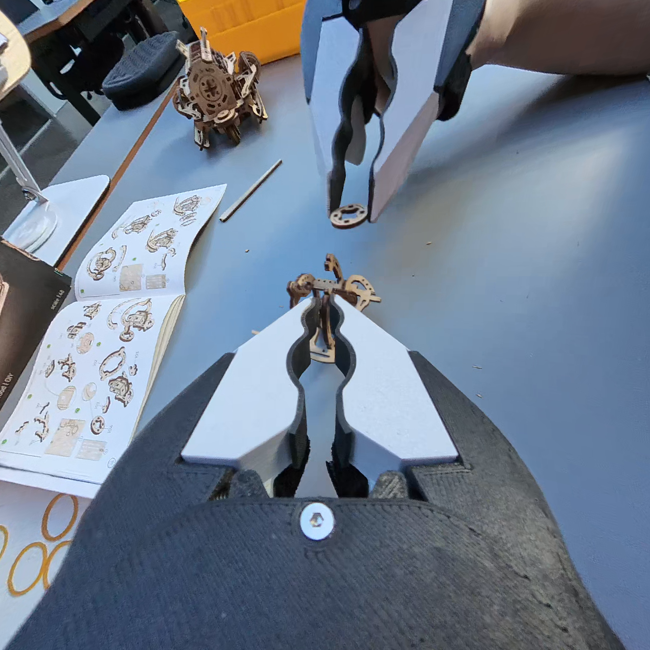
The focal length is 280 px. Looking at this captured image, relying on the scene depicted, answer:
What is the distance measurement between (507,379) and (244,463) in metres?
0.15

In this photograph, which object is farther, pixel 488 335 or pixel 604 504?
pixel 488 335

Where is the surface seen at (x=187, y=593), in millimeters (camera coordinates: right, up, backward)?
(-21, -40, -43)

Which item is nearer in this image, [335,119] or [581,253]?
[335,119]

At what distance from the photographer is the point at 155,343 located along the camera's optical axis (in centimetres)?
23.2

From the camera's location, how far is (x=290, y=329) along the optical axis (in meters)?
0.11

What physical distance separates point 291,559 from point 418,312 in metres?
0.17

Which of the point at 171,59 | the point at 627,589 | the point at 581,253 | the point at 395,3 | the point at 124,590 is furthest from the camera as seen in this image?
the point at 171,59

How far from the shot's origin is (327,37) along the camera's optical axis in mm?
155

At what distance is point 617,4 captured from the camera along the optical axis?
0.19m

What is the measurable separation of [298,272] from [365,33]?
151 millimetres

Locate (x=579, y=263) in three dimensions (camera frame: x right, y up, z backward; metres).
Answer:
(0.158, 0.038, -0.175)

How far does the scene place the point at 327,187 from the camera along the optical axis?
16.3 cm

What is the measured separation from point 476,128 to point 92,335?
15.45 inches

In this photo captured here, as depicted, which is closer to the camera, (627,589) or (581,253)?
(627,589)

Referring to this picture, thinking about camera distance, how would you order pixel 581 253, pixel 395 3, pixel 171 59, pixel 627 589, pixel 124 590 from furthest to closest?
pixel 171 59 > pixel 581 253 > pixel 395 3 > pixel 627 589 > pixel 124 590

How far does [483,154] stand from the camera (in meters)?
0.24

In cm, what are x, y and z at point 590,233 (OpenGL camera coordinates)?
(17.1, 5.9, -18.2)

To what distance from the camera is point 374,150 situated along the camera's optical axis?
0.920 ft

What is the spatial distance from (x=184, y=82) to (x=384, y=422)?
47.7 centimetres

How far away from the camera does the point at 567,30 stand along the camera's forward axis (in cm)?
19.8

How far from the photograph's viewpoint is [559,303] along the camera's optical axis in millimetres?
168

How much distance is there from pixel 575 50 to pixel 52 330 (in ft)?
1.64
